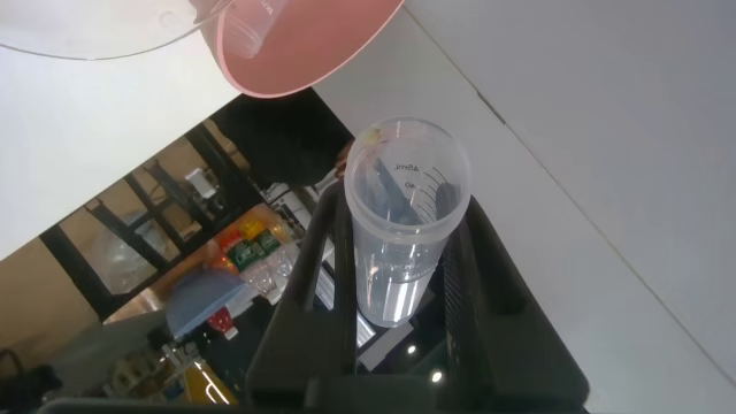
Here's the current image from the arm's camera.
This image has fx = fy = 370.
Estimate the camera's range to the spot at 248,293. (Unit: mm) Answer in a sentence.
Answer:
The spot at 248,293 appears at a camera distance of 914 mm.
Estimate the camera's range to the spot at 543,267. (Unit: mm) Answer in a sentence.
Answer:
The spot at 543,267 appears at a camera distance of 479 mm.
Estimate the camera's range to the spot at 687,137. (Unit: mm) Answer in a sentence.
Answer:
The spot at 687,137 appears at a camera distance of 242 mm.
Estimate the camera's range to the spot at 657,331. (Unit: mm) Answer in a sentence.
Answer:
The spot at 657,331 appears at a camera distance of 393 mm.
Estimate the camera's range to the spot at 101,170. (Unit: mm) Answer in a sentence.
Answer:
The spot at 101,170 appears at a camera distance of 305 mm.
Estimate the camera's range to the spot at 608,300. (Unit: mm) Answer in a sentence.
Answer:
The spot at 608,300 appears at a camera distance of 422 mm.
Along the viewing direction, how far away is the spot at 384,244? (Unit: mm) Answer in a sentence.
Answer:
From the viewpoint of this photo, the spot at 384,244 is 98 mm away.
